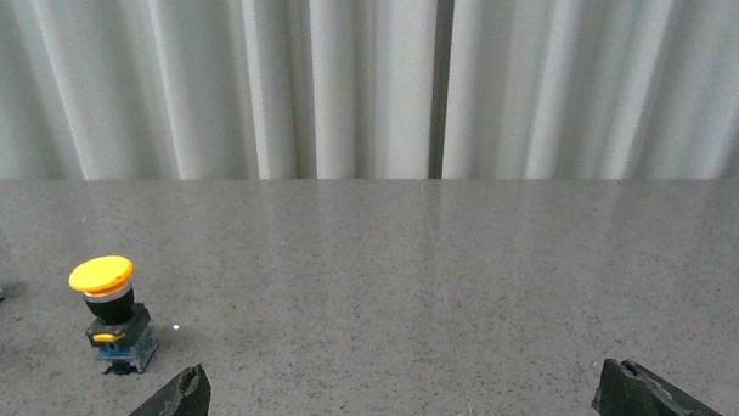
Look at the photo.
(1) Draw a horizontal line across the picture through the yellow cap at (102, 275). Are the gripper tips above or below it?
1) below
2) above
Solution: 1
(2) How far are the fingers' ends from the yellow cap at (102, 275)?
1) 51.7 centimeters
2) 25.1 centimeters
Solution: 2
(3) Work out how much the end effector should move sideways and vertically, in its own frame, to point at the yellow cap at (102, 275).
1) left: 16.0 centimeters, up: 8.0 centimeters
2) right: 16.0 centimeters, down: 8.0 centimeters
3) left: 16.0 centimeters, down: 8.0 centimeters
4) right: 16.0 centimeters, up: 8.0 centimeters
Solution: 3
